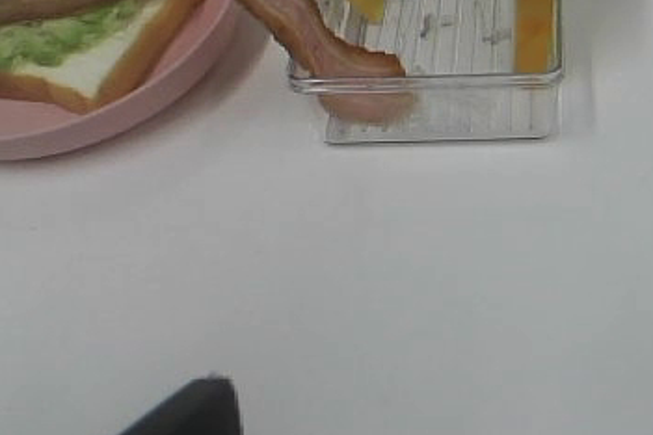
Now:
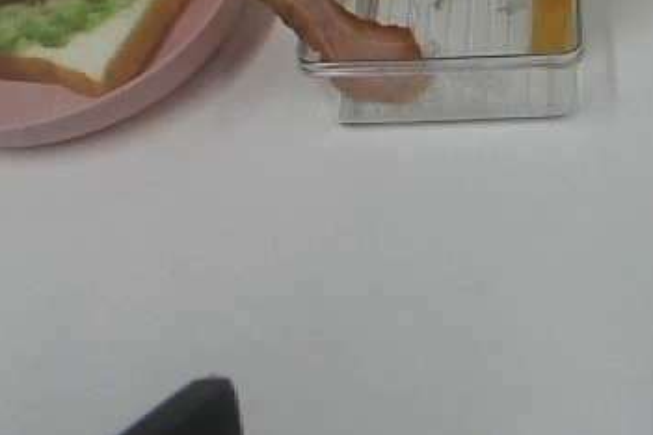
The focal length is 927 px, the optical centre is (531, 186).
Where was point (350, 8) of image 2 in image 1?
[339, 34]
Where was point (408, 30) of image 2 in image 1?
[395, 57]
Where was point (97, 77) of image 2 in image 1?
[90, 94]
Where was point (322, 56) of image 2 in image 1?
[311, 74]
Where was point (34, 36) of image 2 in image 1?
[29, 55]
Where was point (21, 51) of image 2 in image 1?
[16, 69]
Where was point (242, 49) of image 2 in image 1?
[233, 72]
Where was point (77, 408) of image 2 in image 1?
[57, 410]
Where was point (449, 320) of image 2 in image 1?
[429, 328]
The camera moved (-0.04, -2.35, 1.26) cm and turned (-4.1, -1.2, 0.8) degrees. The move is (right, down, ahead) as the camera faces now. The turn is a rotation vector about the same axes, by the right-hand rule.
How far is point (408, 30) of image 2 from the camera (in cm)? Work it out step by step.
Match in image 1: (395, 57)
Lens distortion: small
With the camera's turn undone = (395, 57) rotated by (4.1, 1.2, -0.8) degrees = (411, -9)
Disparity in y = -9 - 30 = -39 px
Pixels from centre = -9 - 186 = -195 px
Depth = (focal length * move down - pixels from centre * move ahead) / disparity = (927 * (-2.35) - (-195) * 1.26) / (-39) = (-2178.45 - (-245.7)) / (-39) = -1932.75 / (-39) = 49.6 cm
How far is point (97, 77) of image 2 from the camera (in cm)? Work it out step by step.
Match in image 1: (90, 94)
Lens distortion: small
With the camera's turn undone = (90, 94) rotated by (4.1, 1.2, -0.8) degrees = (108, 34)
Disparity in y = 34 - 77 = -43 px
Pixels from centre = 34 - 186 = -152 px
Depth = (focal length * move down - pixels from centre * move ahead) / disparity = (927 * (-2.35) - (-152) * 1.26) / (-43) = (-2178.45 - (-191.52)) / (-43) = -1986.93 / (-43) = 46.2 cm
